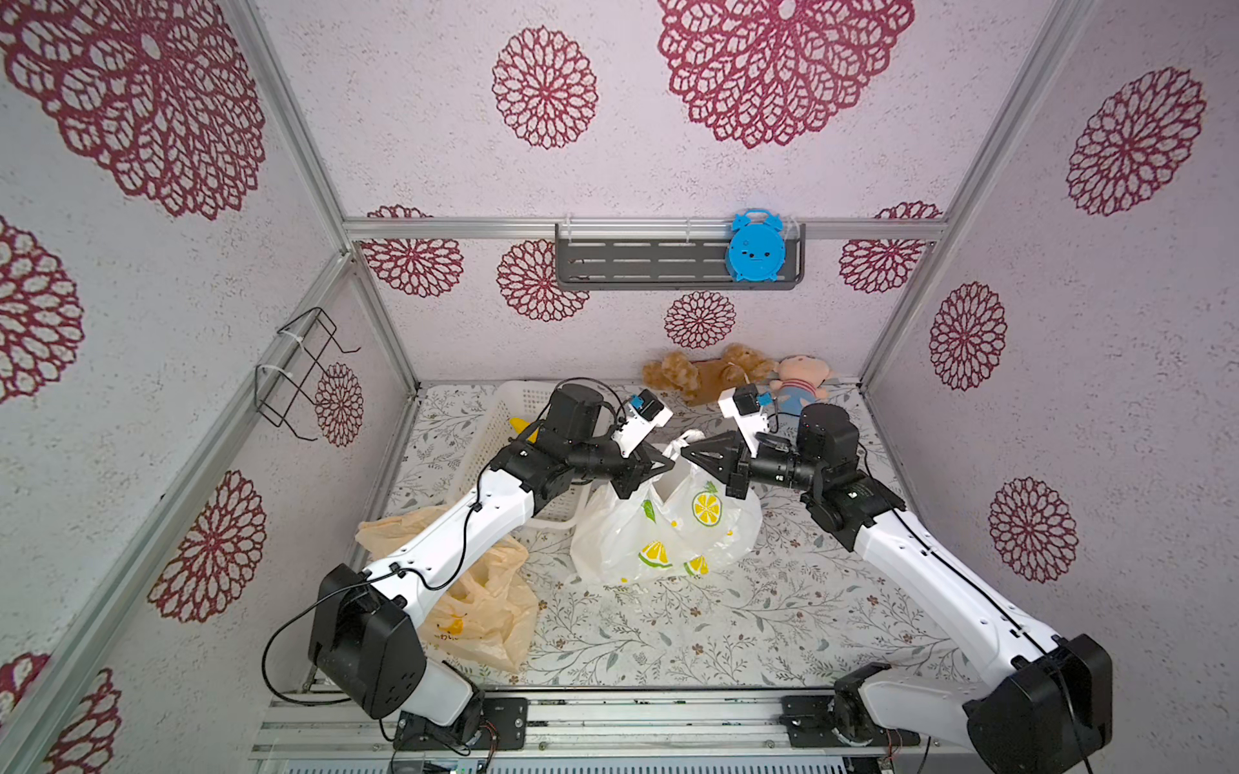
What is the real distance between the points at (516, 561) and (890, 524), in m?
0.61
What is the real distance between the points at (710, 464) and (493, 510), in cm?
32.1
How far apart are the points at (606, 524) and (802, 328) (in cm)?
72.4
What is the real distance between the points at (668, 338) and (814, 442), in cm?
66.7
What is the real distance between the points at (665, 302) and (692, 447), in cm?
53.4
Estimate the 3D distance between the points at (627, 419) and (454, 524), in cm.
26.6
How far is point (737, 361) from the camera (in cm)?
115.8
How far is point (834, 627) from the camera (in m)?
0.85
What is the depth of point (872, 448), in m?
1.11
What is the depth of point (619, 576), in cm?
81.4
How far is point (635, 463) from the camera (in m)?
0.65
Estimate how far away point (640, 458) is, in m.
0.66
